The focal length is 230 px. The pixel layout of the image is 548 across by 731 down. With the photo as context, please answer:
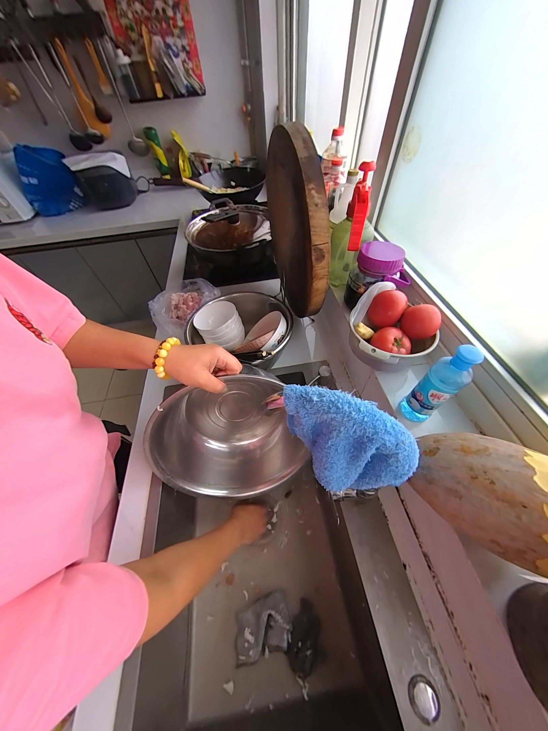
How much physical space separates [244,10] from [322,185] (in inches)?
86.12

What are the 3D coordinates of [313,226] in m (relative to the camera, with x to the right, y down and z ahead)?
(0.071, -0.248, 0.414)

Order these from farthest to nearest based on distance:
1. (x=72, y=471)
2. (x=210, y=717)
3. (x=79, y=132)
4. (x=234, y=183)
(x=79, y=132) → (x=234, y=183) → (x=210, y=717) → (x=72, y=471)

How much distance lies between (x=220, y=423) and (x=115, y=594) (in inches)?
14.02

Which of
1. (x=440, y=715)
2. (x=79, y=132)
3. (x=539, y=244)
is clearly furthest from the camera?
(x=79, y=132)

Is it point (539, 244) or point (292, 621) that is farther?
point (539, 244)

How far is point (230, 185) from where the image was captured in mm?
1237

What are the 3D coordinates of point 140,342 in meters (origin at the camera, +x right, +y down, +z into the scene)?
(-0.200, -0.035, 0.348)

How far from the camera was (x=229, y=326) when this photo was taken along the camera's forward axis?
58.4 centimetres

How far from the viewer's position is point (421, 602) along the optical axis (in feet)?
1.187

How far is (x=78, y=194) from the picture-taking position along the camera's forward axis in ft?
4.745

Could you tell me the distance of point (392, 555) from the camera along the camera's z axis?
0.396 m

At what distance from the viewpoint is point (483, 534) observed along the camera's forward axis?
10.06 inches

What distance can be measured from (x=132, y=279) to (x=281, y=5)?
1464mm

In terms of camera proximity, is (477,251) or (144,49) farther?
(144,49)

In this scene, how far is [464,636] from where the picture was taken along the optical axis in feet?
1.102

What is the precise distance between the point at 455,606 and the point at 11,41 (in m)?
2.649

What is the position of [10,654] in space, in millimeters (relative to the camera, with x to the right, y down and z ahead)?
(-164, 180, 145)

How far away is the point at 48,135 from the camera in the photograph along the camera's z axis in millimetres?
1343

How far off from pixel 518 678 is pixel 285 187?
0.875 metres

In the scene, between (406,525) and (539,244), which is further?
(539,244)

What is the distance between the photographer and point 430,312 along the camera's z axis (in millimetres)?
420

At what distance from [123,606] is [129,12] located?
236.8cm
